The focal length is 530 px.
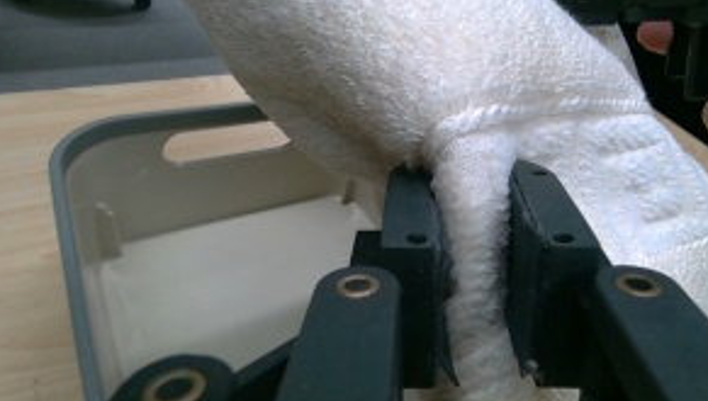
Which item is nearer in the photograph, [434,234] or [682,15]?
[434,234]

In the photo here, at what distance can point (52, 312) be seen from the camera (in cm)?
31.1

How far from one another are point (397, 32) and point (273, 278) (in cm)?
26.3

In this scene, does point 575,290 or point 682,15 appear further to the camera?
point 682,15

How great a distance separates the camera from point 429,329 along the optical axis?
0.080 m

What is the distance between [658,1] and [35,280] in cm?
34.5

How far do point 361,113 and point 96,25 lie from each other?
180.4cm

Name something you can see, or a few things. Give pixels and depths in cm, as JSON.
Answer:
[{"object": "towel", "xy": [482, 234], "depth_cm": 9.2}]

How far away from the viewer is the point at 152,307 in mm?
315

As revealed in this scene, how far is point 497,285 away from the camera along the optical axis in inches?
3.63

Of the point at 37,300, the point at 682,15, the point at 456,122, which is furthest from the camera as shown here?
the point at 37,300

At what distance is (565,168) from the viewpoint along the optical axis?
0.118 m

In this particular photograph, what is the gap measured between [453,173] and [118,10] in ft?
6.274

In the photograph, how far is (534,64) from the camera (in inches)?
4.45

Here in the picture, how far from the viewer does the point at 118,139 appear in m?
0.302

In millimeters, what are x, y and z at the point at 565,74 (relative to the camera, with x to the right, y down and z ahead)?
(50, -30, 119)

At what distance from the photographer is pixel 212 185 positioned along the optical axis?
1.152 feet

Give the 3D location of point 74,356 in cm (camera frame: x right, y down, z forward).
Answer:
(-14.4, 8.0, 29.6)
